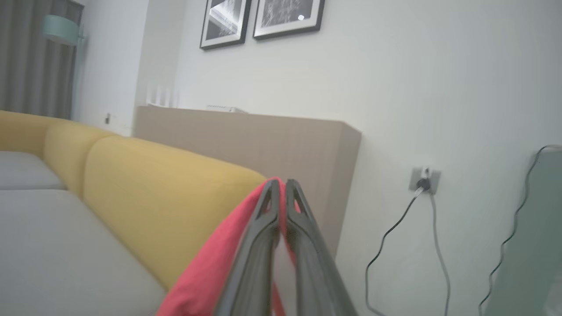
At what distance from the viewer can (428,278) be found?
2.478 ft

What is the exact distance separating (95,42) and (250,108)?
2.113m

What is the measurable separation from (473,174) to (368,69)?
55.2 centimetres

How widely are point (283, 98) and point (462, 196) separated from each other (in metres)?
0.866

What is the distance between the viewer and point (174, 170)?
0.708 meters

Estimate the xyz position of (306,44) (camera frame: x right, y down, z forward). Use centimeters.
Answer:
(12.6, -60.8, 105.4)

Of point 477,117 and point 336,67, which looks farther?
point 336,67

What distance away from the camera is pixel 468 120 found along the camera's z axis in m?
0.707

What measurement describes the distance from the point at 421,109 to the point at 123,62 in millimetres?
2065

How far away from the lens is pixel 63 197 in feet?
3.255

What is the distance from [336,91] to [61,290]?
1103 millimetres

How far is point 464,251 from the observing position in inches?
27.64

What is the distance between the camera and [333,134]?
71.0cm

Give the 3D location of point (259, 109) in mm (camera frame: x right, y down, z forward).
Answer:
(-121, -331, 1212)

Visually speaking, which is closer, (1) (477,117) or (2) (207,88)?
(1) (477,117)

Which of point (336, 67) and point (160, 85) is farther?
point (160, 85)

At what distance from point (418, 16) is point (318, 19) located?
41.6cm

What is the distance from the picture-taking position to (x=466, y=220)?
70.3cm

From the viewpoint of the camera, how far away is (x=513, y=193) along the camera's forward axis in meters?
0.636

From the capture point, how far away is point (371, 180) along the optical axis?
0.876 meters

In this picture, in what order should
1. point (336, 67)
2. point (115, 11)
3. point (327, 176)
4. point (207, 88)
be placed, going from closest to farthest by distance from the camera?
1. point (327, 176)
2. point (336, 67)
3. point (207, 88)
4. point (115, 11)

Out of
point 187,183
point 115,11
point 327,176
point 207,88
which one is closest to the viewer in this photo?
point 187,183

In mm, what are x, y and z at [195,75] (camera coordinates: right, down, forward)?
(-628, -672, 1554)
